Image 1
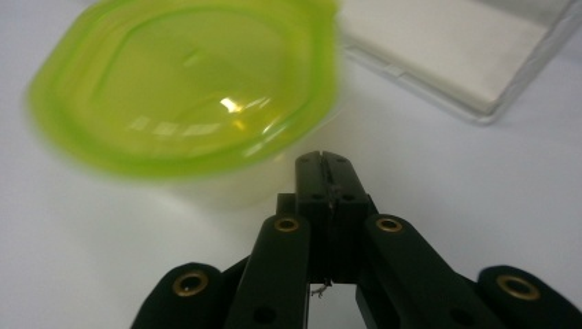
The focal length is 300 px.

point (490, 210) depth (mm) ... 138
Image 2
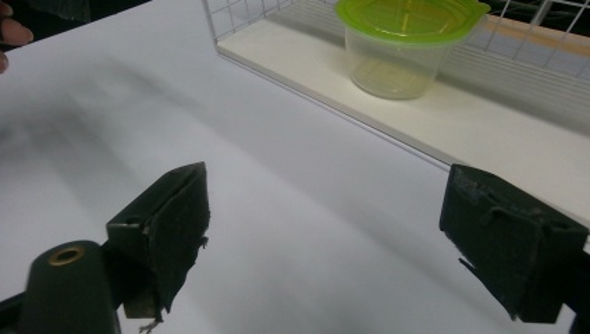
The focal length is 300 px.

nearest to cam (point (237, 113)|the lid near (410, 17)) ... lid near (410, 17)
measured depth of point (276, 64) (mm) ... 305
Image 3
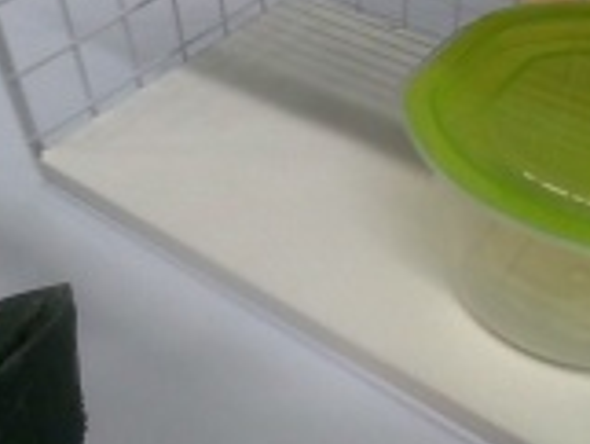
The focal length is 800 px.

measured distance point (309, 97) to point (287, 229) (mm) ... 77
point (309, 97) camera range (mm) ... 320
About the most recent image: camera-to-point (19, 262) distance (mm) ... 280
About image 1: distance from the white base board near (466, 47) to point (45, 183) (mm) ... 243
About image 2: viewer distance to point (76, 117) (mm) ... 287
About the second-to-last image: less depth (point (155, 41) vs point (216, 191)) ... point (216, 191)
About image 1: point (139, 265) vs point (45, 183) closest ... point (139, 265)
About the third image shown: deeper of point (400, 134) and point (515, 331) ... point (400, 134)
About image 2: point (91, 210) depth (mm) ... 216
